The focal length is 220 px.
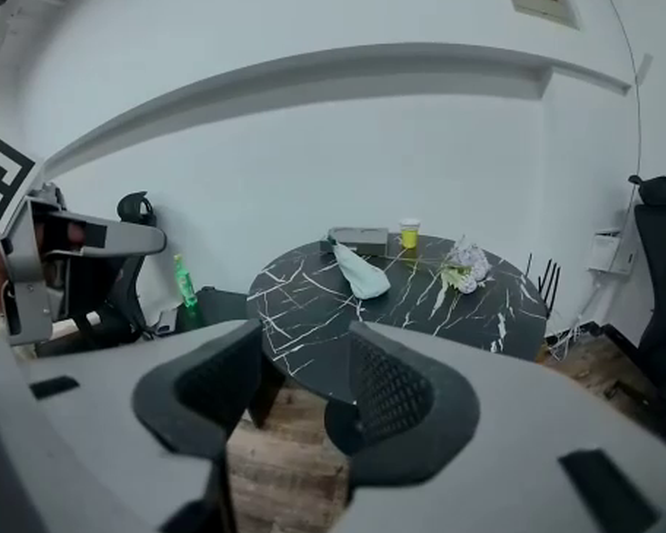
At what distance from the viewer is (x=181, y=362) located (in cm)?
6.8

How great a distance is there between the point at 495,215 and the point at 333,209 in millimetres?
768

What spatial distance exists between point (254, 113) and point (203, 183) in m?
0.462

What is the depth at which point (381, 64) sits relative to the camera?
26.60 inches

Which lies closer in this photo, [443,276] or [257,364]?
[257,364]

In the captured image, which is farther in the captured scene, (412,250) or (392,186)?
(392,186)

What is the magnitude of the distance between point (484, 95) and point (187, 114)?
145.7 centimetres

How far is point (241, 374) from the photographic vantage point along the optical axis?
0.319 feet

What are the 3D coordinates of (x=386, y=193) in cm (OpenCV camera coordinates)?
(23.8, -31.1, 91.9)

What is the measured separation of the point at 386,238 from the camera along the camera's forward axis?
2.601 ft

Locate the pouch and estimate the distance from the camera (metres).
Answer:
[361, 272], 0.552 metres

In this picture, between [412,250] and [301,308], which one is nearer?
[301,308]

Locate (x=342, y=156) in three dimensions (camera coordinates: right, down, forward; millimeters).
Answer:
(49, -465, 867)

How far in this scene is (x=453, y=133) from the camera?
77.7 centimetres

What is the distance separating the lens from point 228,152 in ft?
2.947

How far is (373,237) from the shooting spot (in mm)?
817

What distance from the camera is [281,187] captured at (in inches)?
37.46

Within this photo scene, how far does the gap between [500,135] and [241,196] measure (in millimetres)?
1256
